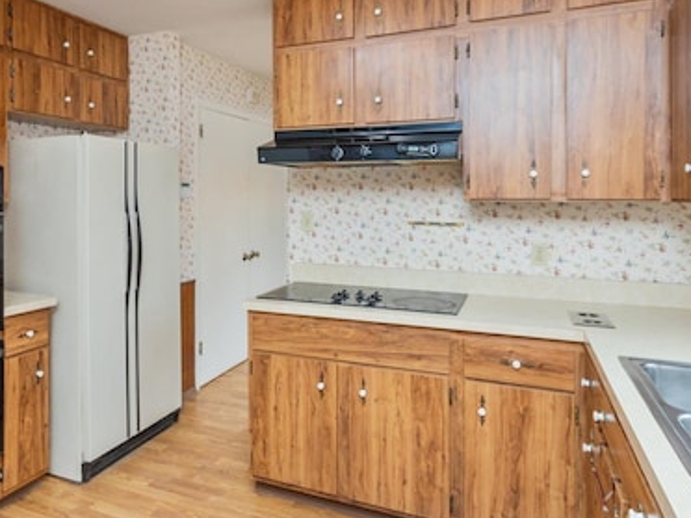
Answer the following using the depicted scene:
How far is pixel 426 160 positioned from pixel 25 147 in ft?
6.58

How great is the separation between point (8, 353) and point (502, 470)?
2137 mm

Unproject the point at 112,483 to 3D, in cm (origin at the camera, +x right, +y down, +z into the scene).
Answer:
(-116, 110, 267)

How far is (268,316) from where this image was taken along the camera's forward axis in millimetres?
2572

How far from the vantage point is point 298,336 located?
253 centimetres

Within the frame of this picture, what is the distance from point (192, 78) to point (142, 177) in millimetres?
1080

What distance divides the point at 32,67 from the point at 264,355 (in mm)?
2011

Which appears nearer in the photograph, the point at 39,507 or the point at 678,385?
the point at 678,385

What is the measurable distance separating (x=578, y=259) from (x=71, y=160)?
2.46 m

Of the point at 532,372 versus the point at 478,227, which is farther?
the point at 478,227

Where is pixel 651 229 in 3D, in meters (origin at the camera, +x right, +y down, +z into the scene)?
(1.32, -0.14, 2.65)

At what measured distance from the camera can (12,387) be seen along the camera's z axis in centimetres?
238

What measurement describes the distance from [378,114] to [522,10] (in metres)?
0.74

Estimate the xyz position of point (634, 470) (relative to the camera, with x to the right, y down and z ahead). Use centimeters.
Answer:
(62, 46, 136)

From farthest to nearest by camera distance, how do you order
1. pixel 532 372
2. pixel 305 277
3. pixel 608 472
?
pixel 305 277 → pixel 532 372 → pixel 608 472

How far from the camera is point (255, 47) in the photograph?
12.4 ft

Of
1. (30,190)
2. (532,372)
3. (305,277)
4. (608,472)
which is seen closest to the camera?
(608,472)

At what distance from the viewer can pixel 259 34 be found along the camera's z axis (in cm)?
347

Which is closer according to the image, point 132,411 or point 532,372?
point 532,372

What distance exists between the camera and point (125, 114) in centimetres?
351

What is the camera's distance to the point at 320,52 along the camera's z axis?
8.82 ft

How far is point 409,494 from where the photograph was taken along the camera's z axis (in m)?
2.43

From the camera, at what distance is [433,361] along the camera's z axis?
235 cm
